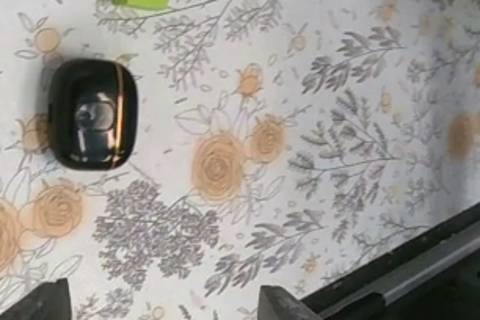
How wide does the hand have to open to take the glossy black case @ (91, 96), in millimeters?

42

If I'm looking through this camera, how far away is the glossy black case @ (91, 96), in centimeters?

31.1

